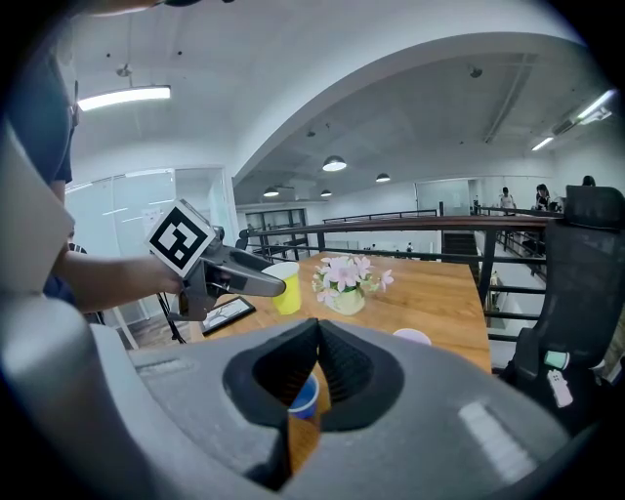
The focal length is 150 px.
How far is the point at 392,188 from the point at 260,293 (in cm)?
642.2

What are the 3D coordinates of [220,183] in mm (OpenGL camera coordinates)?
(-1964, 1298, -2581)

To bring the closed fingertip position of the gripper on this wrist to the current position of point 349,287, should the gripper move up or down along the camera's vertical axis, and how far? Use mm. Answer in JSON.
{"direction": "down", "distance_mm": 66}

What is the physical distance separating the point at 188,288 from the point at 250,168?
281.2cm

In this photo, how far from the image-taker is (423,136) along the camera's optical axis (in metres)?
3.138

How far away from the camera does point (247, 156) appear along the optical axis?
6.746 feet

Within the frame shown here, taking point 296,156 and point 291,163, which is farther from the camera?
point 291,163

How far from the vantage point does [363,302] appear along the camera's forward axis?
450mm

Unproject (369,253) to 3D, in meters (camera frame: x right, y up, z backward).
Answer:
(0.404, -0.053, -1.078)

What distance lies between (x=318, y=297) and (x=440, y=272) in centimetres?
59.6

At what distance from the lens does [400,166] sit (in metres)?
4.605

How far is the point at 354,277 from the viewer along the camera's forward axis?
0.370 meters

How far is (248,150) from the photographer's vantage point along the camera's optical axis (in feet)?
6.587

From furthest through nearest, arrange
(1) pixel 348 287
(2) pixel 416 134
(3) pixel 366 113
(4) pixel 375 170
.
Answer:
(4) pixel 375 170 → (2) pixel 416 134 → (3) pixel 366 113 → (1) pixel 348 287

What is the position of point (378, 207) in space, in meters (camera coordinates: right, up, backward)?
(2.620, 1.637, -5.837)

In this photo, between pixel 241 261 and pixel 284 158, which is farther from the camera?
pixel 284 158

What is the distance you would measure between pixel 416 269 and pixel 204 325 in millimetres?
938

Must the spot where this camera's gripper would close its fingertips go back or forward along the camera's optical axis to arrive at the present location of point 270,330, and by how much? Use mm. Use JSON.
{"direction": "back", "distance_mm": 25}

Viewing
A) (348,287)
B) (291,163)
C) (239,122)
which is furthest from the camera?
(291,163)

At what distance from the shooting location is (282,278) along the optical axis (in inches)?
8.46

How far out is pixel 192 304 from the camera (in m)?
0.155

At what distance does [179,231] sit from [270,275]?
0.423 feet

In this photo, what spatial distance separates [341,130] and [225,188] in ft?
9.997

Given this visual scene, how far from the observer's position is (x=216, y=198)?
2910mm

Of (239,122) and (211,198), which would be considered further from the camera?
(211,198)

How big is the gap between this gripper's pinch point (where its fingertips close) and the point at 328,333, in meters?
0.025

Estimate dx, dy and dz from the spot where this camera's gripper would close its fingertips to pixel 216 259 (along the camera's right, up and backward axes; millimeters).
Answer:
(-120, 37, -61)
